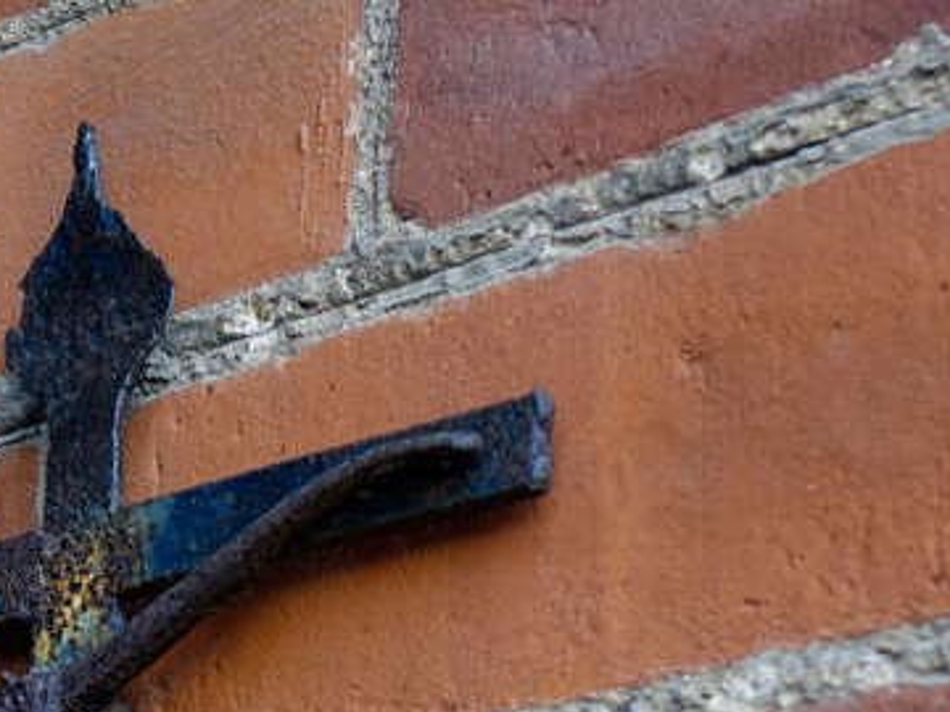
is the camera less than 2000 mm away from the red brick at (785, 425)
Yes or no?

Yes

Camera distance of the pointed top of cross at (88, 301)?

93.1 cm

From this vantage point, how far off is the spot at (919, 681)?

80.0 cm

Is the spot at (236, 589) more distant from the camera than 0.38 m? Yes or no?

Yes

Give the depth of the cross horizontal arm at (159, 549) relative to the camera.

89.6 cm

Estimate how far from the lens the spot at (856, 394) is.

81.9 cm

